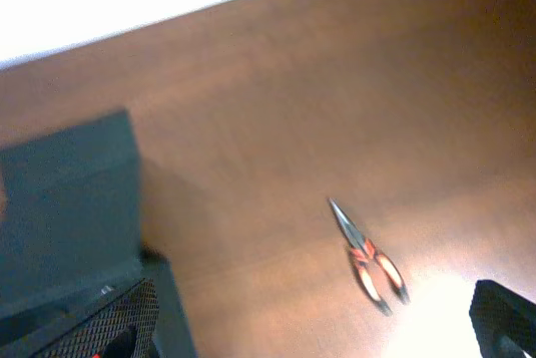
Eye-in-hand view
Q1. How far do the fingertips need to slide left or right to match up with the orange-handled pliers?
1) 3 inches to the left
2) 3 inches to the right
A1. 2

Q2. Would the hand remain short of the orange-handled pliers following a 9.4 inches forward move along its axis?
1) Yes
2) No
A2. 1

